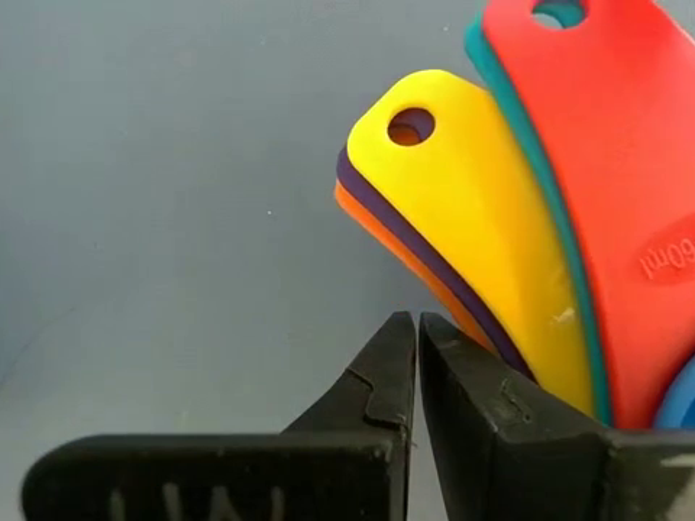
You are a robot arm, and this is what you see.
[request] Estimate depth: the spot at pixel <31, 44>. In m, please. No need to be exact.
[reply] I'd estimate 0.17 m.
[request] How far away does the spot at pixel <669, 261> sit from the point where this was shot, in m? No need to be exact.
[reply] It's about 0.07 m away.
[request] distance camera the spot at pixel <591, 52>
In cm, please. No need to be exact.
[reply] Its depth is about 8 cm.
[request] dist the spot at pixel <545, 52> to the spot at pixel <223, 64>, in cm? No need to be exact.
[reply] Somewhere around 11 cm.
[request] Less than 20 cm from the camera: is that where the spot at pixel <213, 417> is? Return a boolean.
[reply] true
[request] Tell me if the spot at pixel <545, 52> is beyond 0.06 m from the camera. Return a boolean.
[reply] true
